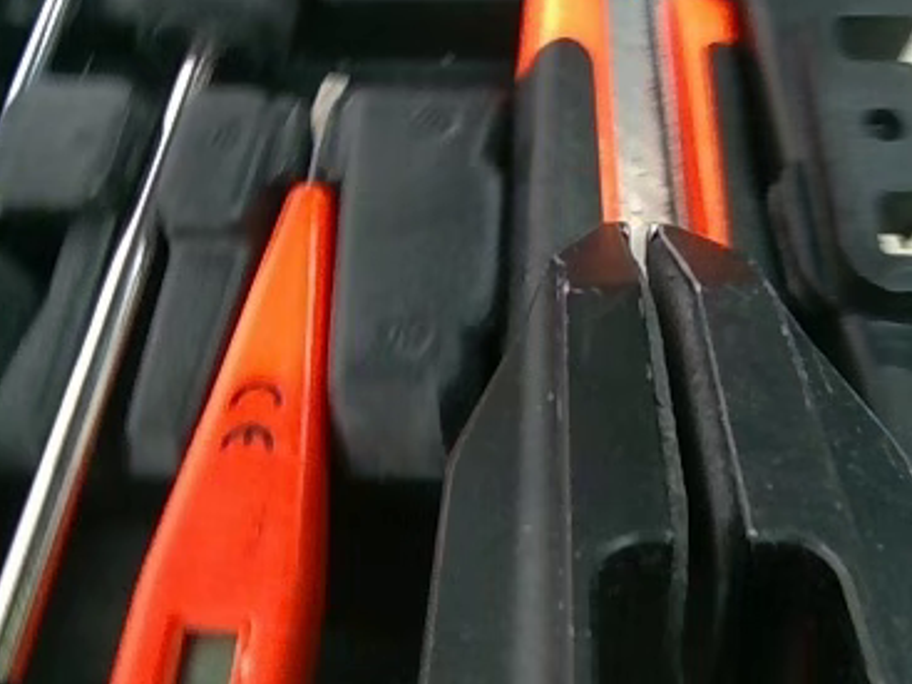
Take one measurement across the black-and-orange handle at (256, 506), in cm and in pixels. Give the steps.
Physical span: about 1.6 cm
Edges: (174, 486), (326, 524)
Apparent span = sqrt((326 - 174)^2 + (524 - 486)^2) = 157 px
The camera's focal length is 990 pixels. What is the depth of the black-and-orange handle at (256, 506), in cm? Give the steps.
Distance from the camera = focal length * physical span / apparent span = 990 * 1.6 / 157 = 10.1 cm
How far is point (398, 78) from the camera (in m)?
0.144
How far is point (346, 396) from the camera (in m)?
0.106
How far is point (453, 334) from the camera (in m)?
0.108
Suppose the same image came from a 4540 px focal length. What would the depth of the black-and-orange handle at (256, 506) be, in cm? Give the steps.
Distance from the camera = focal length * physical span / apparent span = 4540 * 1.6 / 157 = 46.3 cm
